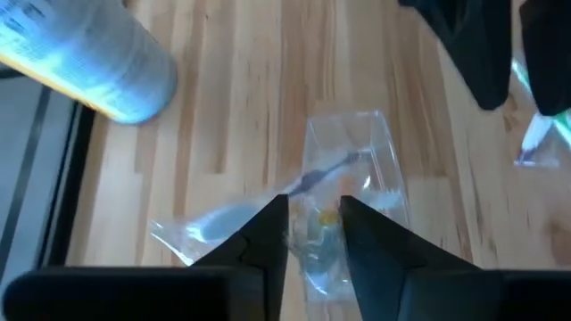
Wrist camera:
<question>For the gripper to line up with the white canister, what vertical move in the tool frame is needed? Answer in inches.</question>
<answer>2.7 up</answer>
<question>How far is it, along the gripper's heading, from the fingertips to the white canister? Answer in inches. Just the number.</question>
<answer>6.0</answer>
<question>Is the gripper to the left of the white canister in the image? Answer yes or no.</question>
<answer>no</answer>
